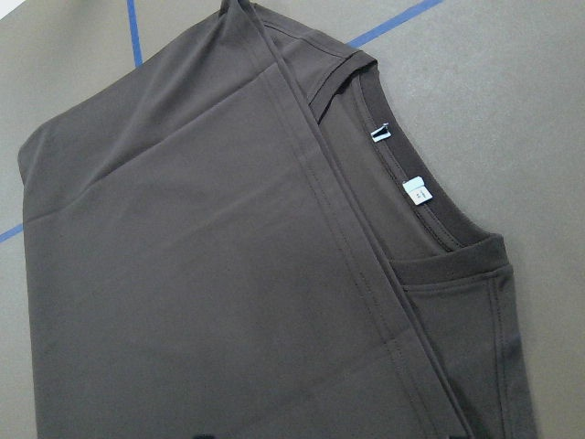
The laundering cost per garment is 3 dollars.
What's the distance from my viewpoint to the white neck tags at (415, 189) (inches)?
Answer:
11.4 inches.
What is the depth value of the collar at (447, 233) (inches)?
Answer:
10.7 inches.
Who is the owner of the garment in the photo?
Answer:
The photo does not reveal its owner.
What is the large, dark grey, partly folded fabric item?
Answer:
A T-shirt.
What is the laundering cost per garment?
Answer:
3 dollars.
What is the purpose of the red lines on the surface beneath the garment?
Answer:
The lines are blue, not red; their purpose is not evident.
